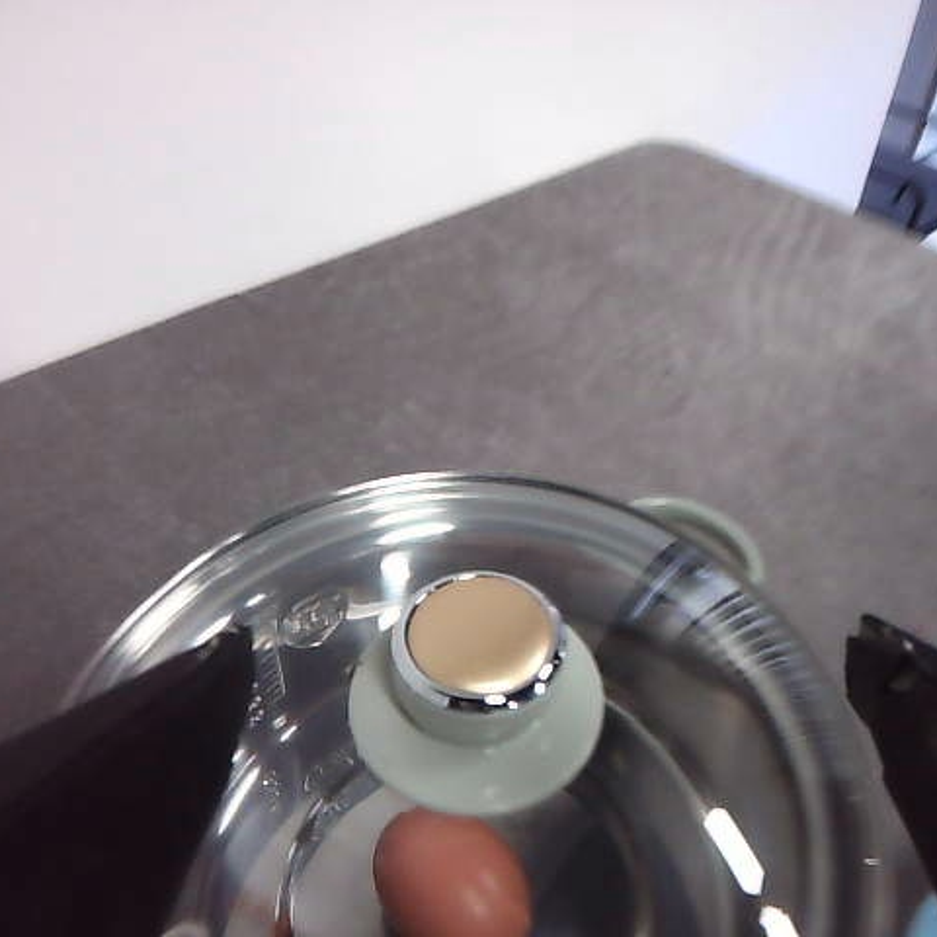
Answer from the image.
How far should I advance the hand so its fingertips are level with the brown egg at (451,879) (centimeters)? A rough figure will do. 11 centimeters in the pointing direction.
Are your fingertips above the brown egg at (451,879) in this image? Yes.
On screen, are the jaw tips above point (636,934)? Yes.
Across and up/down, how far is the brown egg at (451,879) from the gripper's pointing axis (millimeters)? You'd move 34 millimeters to the left and 156 millimeters down.
